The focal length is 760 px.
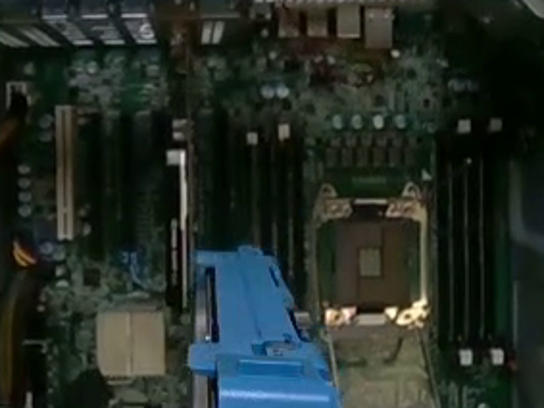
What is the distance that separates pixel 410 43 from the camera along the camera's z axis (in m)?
0.503

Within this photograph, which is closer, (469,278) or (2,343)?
(2,343)

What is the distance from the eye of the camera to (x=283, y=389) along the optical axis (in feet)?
0.364

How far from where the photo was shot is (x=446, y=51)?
50.6cm

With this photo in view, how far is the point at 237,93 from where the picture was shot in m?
0.493

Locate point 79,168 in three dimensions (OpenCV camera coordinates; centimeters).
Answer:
(-12.6, -2.3, 48.4)

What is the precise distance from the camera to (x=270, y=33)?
19.28 inches

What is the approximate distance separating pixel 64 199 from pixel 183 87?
0.349 ft

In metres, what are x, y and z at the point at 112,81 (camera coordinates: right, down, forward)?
(-0.105, -0.081, 0.488)

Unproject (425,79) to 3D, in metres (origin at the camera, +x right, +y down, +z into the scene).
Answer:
(0.100, -0.082, 0.507)

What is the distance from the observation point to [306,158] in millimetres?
502

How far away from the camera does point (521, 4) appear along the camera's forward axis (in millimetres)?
376

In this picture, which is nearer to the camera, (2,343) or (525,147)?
(2,343)

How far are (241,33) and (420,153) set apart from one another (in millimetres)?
141

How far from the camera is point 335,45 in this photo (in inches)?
19.44

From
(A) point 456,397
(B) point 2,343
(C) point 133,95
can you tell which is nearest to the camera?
(B) point 2,343

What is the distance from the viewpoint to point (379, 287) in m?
0.513

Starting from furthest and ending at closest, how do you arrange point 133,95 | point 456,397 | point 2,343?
1. point 456,397
2. point 133,95
3. point 2,343

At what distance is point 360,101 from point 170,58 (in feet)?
0.420

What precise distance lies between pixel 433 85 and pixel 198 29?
17.0 centimetres

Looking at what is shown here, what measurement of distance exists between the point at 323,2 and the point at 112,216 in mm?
191

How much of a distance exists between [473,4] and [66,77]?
25.4 cm
